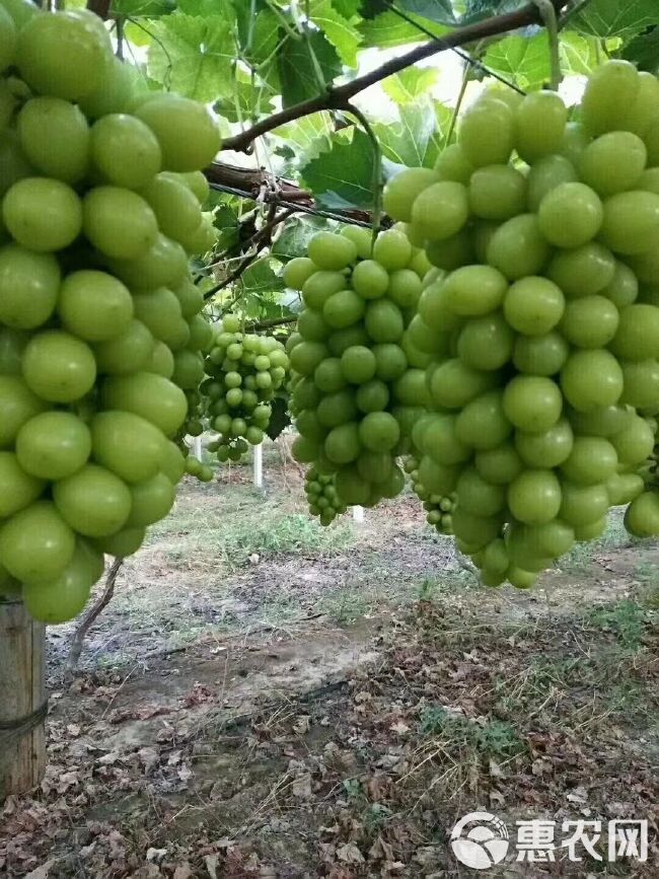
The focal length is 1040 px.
the grape stem seen at x=375, y=166 length estimate (centimetres) = 10.2
the green grape bunch seen at x=357, y=360 real width (centimetres) = 10.1
camera range to the vine branch seen at x=93, y=614 (centimetres) = 156.6
distance the vine branch seen at x=93, y=614 to the brown twig seen at x=275, y=193 (centimetres) = 84.2
the brown twig seen at x=275, y=193 width, estimated (centimetres) = 2.4
